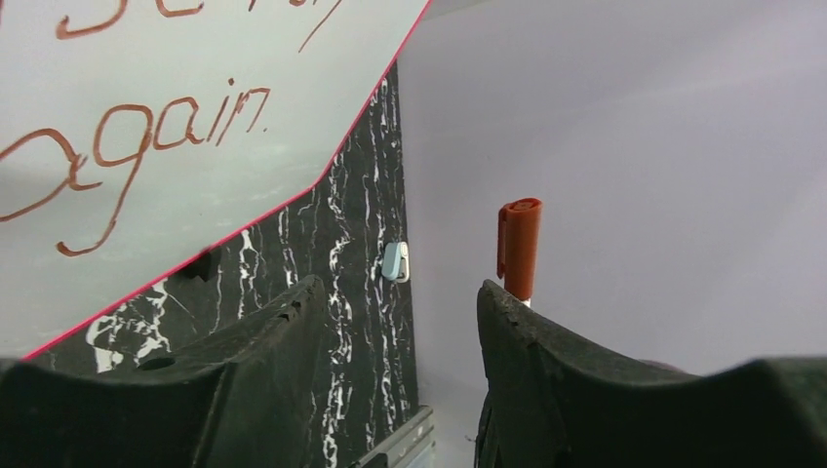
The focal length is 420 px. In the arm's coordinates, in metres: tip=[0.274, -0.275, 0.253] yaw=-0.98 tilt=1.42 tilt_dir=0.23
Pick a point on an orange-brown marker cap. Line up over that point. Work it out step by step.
Orange-brown marker cap: pixel (518, 226)
Spot straight below the gripper: (70, 312)
Offset right in the image ≈ 0.009 m
Offset up in the image ≈ 0.020 m
Image right, in the arm's axes = (cos(yaw), sin(yaw)) = (cos(-0.98), sin(-0.98)) = (0.557, -0.830)
Image up, in the arm's axes = (-sin(yaw), cos(yaw)) = (0.830, 0.557)
Move = offset right × image right + offset up × image up = 0.009 × (0.557, -0.830) + 0.020 × (0.830, 0.557) = (0.022, 0.004) m
New position = tip + move = (0.274, -0.275) + (0.022, 0.004) = (0.296, -0.271) m
Length of the move = √(0.022² + 0.004²) = 0.022 m
Lined up to begin with (within 0.02 m)? 0.022 ≥ 0.02, so no
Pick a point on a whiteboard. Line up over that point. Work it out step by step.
Whiteboard: pixel (181, 102)
Spot straight below the gripper: (70, 312)
Offset right in the image ≈ -0.029 m (measured parallel to the ground, though from here the point appears right of the landing spot)
Offset up in the image ≈ 0.084 m
Image right, in the arm's axes = (cos(yaw), sin(yaw)) = (cos(-0.98), sin(-0.98)) = (0.557, -0.830)
Image up, in the arm's axes = (-sin(yaw), cos(yaw)) = (0.830, 0.557)
Move = offset right × image right + offset up × image up = -0.029 × (0.557, -0.830) + 0.084 × (0.830, 0.557) = (0.054, 0.071) m
New position = tip + move = (0.274, -0.275) + (0.054, 0.071) = (0.328, -0.204) m
Length of the move = √(0.054² + 0.071²) = 0.089 m
Lined up to begin with (within 0.02 m)? 0.089 ≥ 0.02, so no
